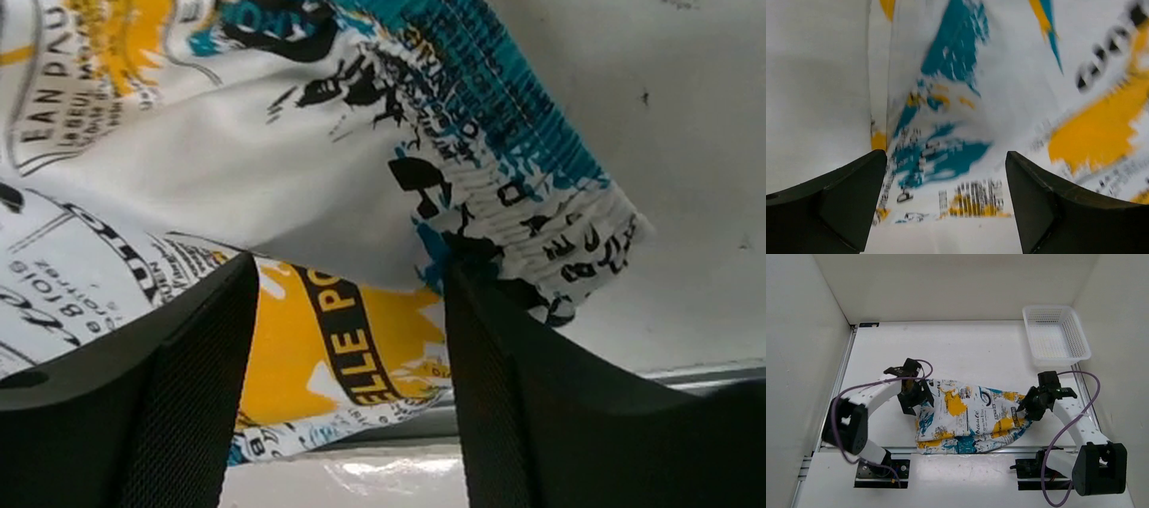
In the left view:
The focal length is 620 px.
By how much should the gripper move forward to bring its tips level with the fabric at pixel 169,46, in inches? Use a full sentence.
The fingertips would draw level with the fabric at pixel 169,46 after a forward move of 1.7 in.
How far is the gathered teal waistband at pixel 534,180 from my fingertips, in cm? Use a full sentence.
From the end effector fingertips to the gathered teal waistband at pixel 534,180 it is 4.8 cm.
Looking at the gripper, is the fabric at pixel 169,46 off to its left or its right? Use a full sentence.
To reach the fabric at pixel 169,46, the hand has to go left.
